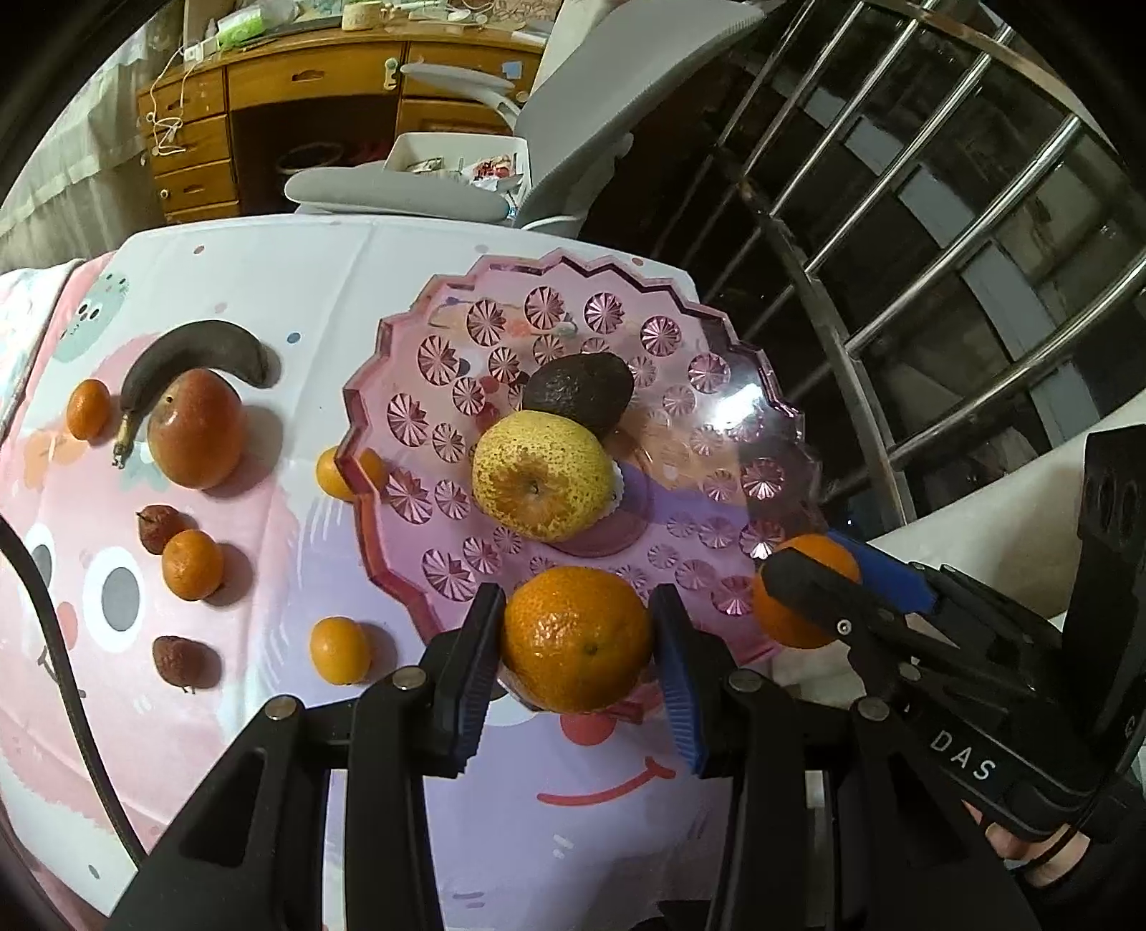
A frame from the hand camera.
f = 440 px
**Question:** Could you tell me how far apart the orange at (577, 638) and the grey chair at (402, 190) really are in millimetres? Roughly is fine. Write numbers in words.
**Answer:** four hundred twenty-two millimetres

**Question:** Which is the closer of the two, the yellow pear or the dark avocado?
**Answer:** the yellow pear

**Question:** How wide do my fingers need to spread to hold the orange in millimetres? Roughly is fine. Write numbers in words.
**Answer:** thirty-six millimetres

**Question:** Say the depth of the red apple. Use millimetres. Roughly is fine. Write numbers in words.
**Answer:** one hundred seventy-three millimetres

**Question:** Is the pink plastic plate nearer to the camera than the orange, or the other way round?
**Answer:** the orange

